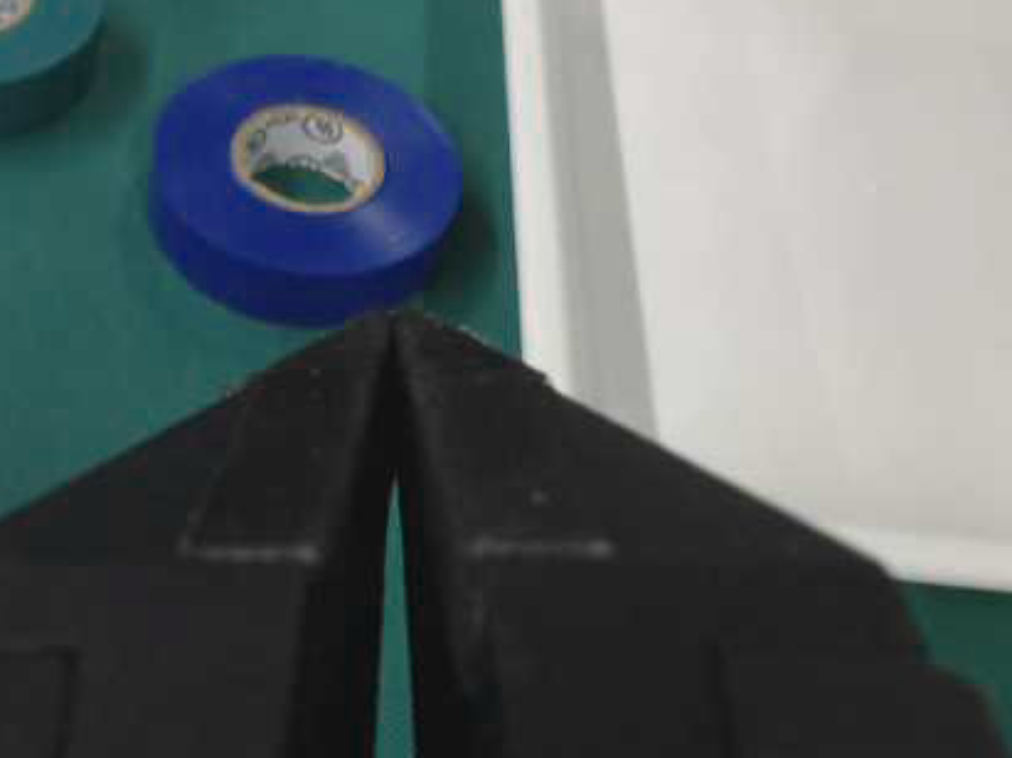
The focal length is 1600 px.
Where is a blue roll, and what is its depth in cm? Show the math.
Pixel: (289, 259)
Edges: (154, 176), (458, 206)
Apparent size = √((458 − 154)² + (206 − 176)²) = 305 px
Real size ≈ 7.0 cm
Depth = focal length × real size ÷ apparent size = 1600 × 7.0 ÷ 305 = 36.7 cm
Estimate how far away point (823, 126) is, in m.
0.443
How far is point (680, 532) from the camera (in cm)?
8.7
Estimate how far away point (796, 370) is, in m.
0.380
